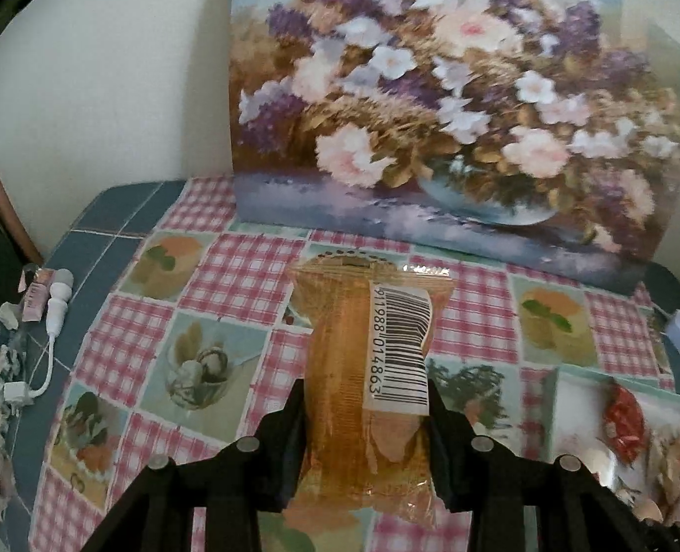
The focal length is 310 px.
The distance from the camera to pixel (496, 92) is 9.3 inches.
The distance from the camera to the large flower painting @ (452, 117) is 10.4 inches.
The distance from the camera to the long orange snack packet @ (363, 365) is 3.7 inches.
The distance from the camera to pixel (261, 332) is 11.3 inches.
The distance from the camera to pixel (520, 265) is 13.2 inches.
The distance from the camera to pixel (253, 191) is 14.4 inches.
